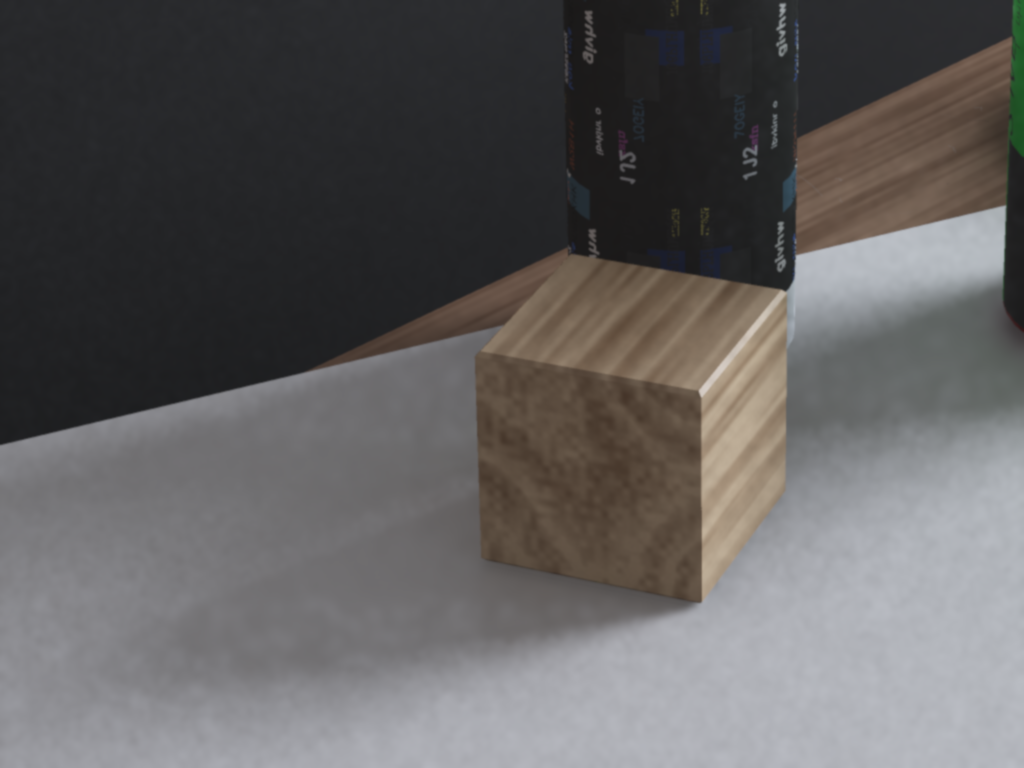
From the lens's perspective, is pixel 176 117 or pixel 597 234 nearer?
pixel 597 234

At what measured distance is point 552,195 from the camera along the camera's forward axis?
58.43 inches

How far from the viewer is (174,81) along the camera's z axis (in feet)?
4.354

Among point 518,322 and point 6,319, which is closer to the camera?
point 518,322

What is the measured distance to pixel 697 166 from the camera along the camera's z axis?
34.83 inches

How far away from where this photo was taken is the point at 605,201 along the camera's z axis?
896 mm

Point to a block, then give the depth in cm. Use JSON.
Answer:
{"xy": [632, 426], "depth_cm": 81.2}

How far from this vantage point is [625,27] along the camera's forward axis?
34.36 inches

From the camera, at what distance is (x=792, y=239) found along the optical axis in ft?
2.996

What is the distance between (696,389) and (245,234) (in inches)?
23.13

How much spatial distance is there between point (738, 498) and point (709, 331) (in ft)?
0.119

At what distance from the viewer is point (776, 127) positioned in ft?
2.924

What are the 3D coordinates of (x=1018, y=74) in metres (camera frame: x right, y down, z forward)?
(0.112, -0.068, 0.896)

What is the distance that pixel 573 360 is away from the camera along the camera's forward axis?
2.674 ft

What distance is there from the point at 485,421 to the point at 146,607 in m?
0.079

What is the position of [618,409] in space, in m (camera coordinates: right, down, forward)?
(0.021, 0.005, 0.811)

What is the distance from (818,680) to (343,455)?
13.6 cm
